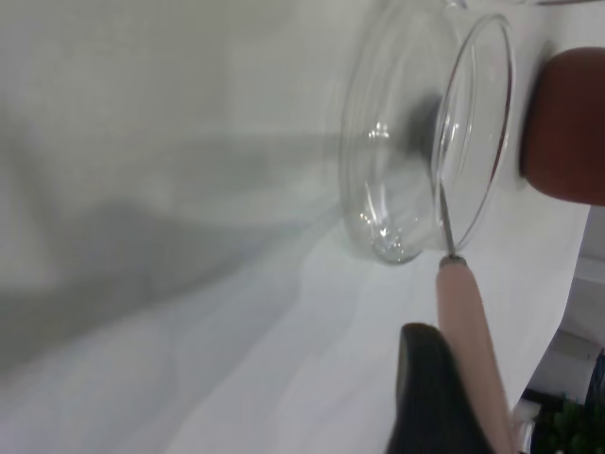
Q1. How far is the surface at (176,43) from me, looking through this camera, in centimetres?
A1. About 9.9 cm.

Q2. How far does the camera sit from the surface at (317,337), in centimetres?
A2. Estimated at 17.3 cm.

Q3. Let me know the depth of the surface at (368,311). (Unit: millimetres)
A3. About 204 mm.

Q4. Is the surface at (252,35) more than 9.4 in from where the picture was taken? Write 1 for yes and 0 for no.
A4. 0

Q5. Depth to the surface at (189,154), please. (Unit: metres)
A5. About 0.108 m.

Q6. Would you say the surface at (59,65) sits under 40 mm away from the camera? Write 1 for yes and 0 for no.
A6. 0

